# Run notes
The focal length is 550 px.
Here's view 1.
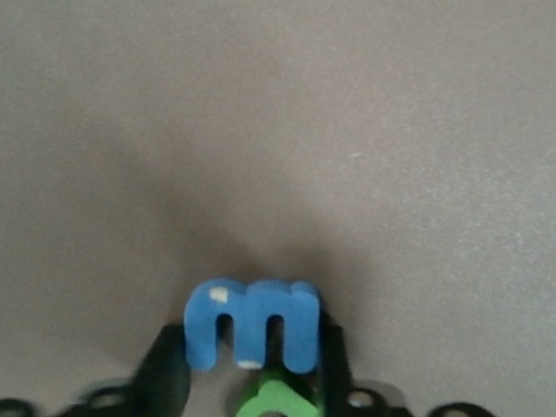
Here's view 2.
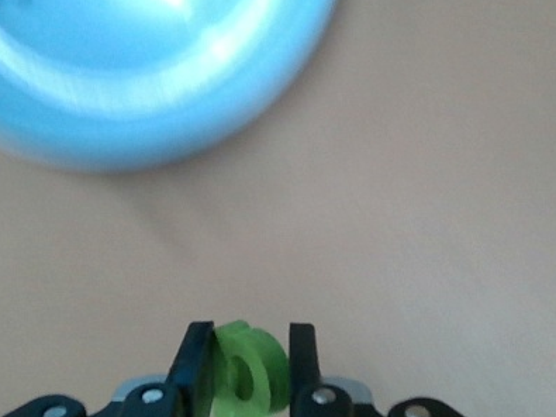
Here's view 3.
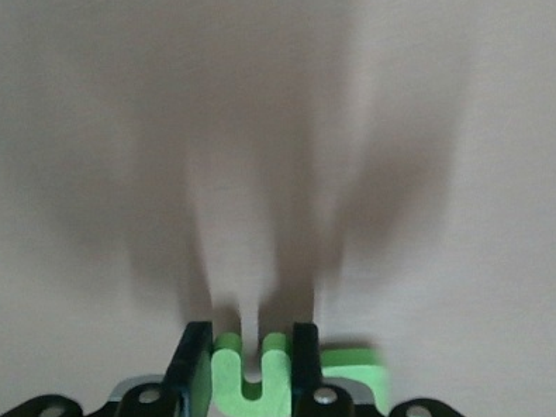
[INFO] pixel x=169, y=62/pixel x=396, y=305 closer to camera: Pixel x=169, y=62.
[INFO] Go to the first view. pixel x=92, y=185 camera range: 146 mm.
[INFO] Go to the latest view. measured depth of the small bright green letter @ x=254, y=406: 154 mm.
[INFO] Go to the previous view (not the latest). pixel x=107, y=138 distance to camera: 225 mm.
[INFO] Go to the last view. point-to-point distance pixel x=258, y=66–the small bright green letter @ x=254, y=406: 92 mm.
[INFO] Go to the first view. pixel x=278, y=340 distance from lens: 156 mm.
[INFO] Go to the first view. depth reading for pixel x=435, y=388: 159 mm.
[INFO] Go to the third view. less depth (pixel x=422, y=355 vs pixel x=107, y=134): Pixel x=107, y=134.
